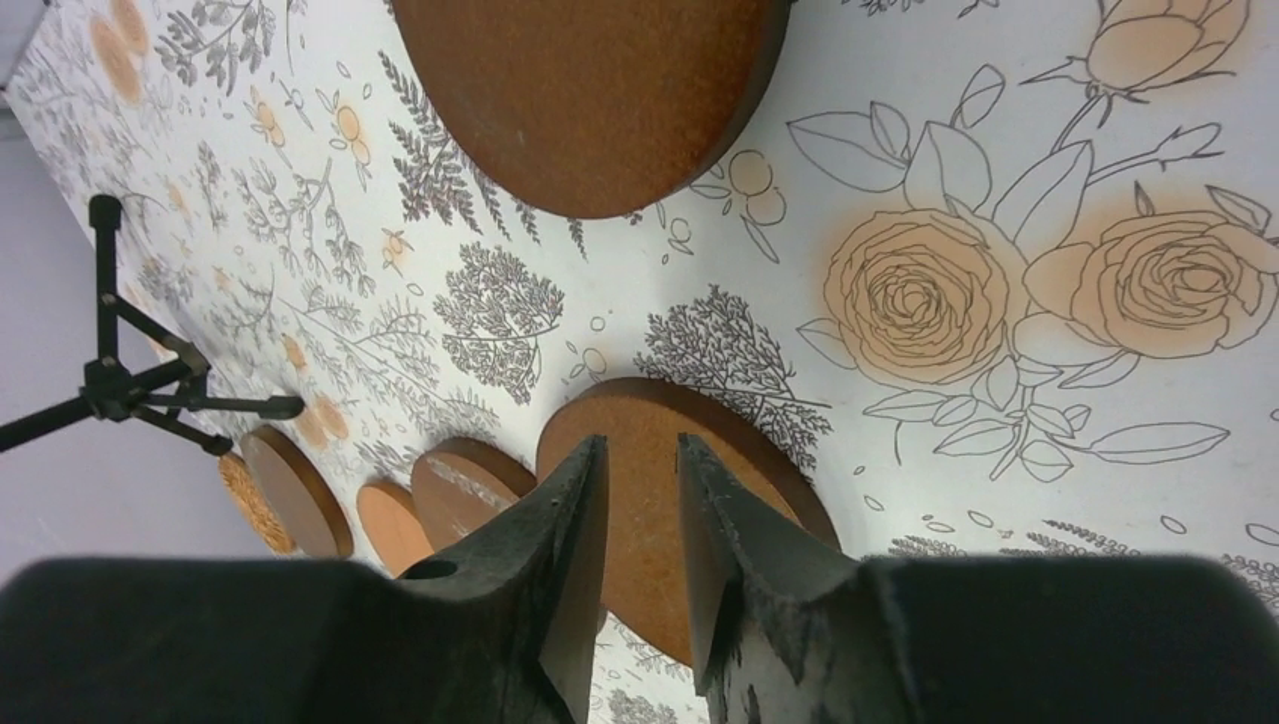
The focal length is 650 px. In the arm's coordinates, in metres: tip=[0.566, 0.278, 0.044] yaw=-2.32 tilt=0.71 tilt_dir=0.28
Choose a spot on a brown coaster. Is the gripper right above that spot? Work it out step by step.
Brown coaster: at (593, 97)
Going straight down, the gripper lands at: (724, 381)
Error right in the picture ~ -0.029 m
Error up in the picture ~ 0.070 m
Picture right, in the arm's axes = (cos(yaw), sin(yaw)) = (cos(-2.32), sin(-2.32)) = (-0.681, -0.732)
Picture up, in the arm's axes = (-sin(yaw), cos(yaw)) = (0.732, -0.681)
Move = error right * picture right + error up * picture up = -0.029 * (-0.681, -0.732) + 0.070 * (0.732, -0.681) = (0.071, -0.026) m
Goal = tip + move = (0.566, 0.278) + (0.071, -0.026) = (0.637, 0.252) m
Length of the move = sqrt(0.071**2 + (-0.026)**2) = 0.076 m
Lined up (within 0.02 m)? 0.076 >= 0.02, so no
